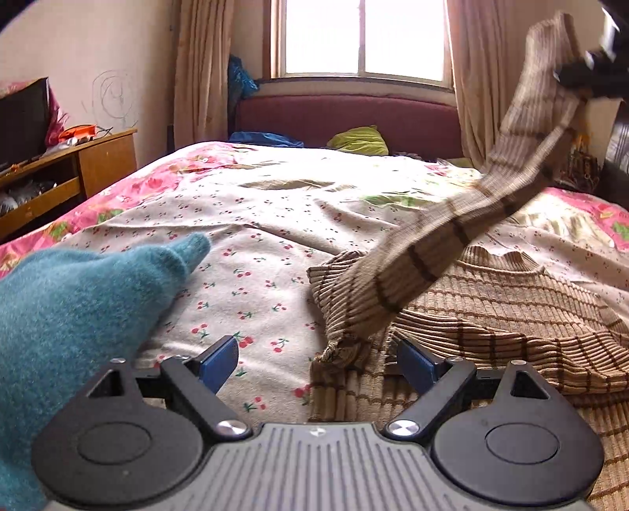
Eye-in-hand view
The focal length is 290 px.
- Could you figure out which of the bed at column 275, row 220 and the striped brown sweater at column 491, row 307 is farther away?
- the bed
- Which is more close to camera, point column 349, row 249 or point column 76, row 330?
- point column 76, row 330
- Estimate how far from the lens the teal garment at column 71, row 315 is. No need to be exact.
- 14 cm
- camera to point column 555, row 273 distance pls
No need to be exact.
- 32 cm
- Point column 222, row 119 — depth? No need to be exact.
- 190 cm
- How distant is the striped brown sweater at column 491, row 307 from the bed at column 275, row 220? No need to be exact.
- 28 cm
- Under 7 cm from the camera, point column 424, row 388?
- no
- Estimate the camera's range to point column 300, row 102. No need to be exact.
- 183 cm
